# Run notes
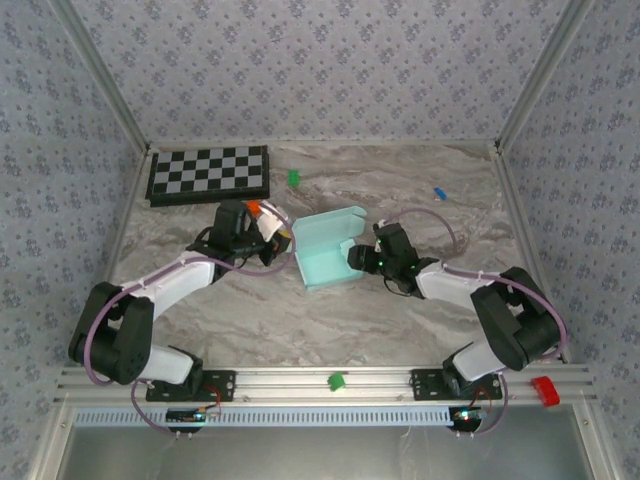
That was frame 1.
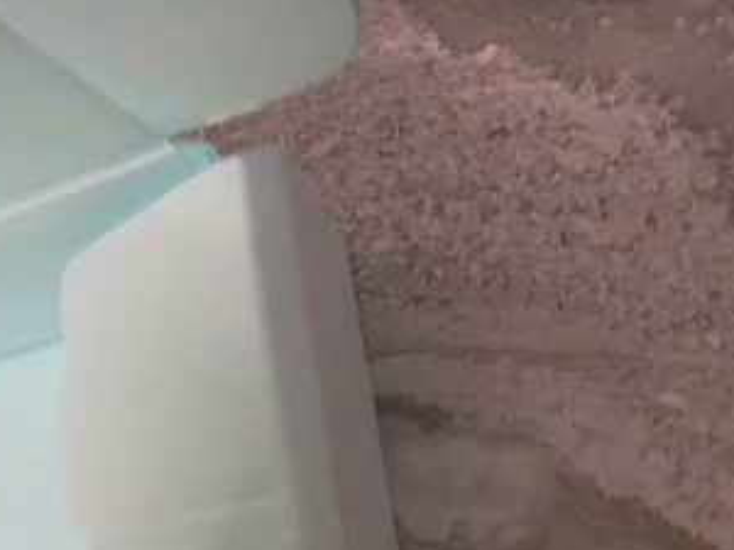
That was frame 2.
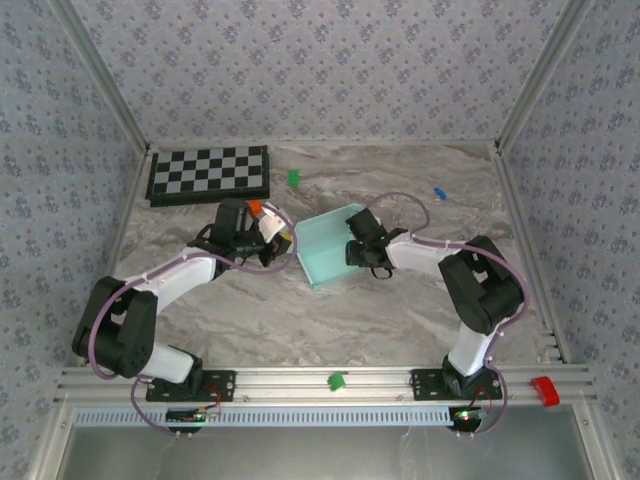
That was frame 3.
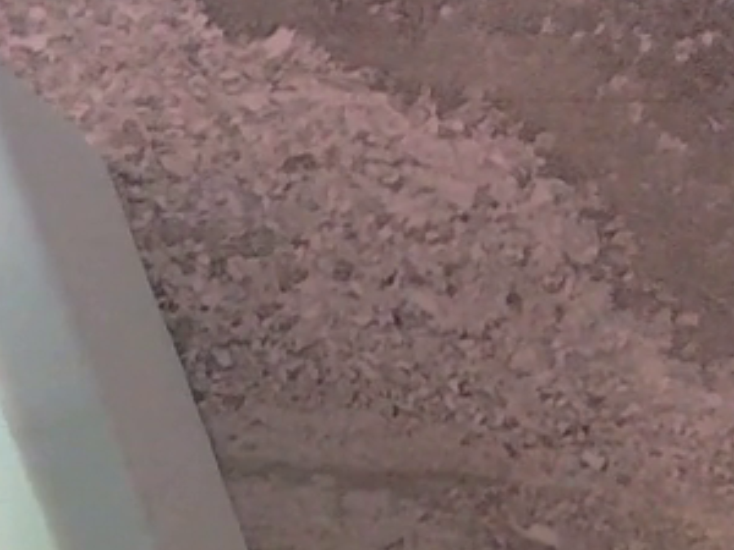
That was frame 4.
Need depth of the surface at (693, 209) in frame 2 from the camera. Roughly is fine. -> 0.13m
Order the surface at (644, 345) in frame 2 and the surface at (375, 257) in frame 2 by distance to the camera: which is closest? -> the surface at (644, 345) in frame 2
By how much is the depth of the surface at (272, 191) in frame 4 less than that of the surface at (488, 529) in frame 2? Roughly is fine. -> 0.03m
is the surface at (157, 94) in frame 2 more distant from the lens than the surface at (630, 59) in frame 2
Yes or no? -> no
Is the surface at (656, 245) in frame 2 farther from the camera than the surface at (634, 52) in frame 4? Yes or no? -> yes
